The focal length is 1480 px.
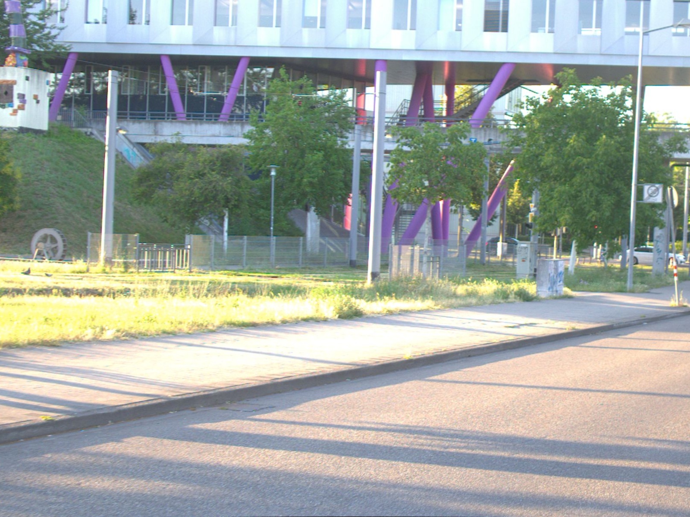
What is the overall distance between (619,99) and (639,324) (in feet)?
83.0

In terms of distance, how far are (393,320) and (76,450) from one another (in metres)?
14.3

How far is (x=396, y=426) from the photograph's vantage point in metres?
12.3

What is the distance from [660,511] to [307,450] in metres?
3.10

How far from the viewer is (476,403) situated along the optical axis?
557 inches

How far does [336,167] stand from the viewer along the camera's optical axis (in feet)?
212

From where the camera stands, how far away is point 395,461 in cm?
1029

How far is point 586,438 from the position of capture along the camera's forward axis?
11.7 m

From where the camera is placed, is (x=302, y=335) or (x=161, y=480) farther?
(x=302, y=335)

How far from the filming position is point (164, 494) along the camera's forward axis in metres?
8.78

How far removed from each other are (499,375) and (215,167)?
43880 mm

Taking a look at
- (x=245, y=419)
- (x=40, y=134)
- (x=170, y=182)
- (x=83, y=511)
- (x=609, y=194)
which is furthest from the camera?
(x=40, y=134)

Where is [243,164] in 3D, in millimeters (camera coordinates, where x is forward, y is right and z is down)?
(61106, -4181, -3855)

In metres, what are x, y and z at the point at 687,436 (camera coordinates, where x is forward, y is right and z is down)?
(12.03, 2.79, 1.44)

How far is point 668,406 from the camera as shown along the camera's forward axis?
46.6 feet

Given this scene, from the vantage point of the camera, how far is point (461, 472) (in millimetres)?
9860

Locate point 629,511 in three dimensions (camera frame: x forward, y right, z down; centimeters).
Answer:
(843, 162, 143)

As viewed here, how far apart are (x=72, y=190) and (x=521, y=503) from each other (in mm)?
58546

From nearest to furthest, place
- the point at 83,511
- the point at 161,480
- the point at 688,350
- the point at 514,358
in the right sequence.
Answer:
the point at 83,511 → the point at 161,480 → the point at 514,358 → the point at 688,350

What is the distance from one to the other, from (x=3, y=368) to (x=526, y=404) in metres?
5.07

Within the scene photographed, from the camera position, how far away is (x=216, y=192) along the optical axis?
194 ft

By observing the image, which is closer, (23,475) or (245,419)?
(23,475)

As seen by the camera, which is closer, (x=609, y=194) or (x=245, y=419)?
(x=245, y=419)
